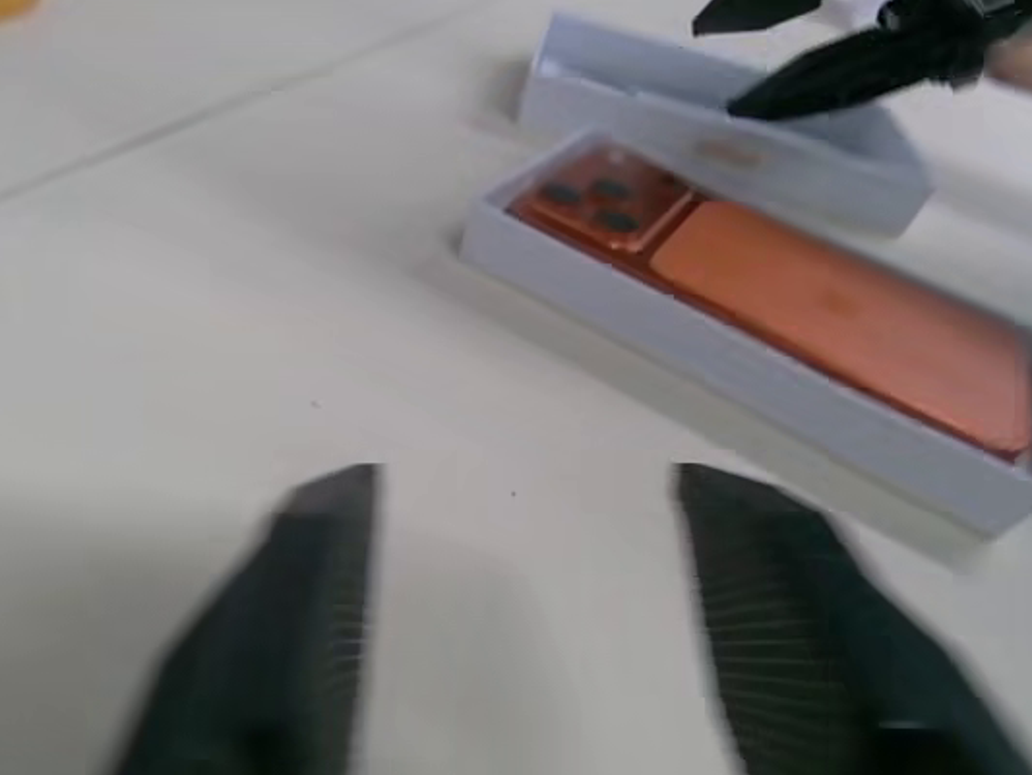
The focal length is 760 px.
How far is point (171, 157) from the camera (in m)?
0.243
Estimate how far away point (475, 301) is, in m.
0.223
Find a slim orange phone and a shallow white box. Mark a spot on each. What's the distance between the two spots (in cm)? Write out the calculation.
Slim orange phone: at (903, 341), depth ≈ 22.3 cm
Shallow white box: at (847, 167), depth ≈ 30.2 cm
Gap across the image ≈ 8.2 cm
Depth gap = 30.2 − 22.3 = 7.9 cm
Total distance = √(gap across the image² + depth gap²) = √(8.2² + 7.9²) = 11.4 cm
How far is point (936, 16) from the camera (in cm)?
25.5
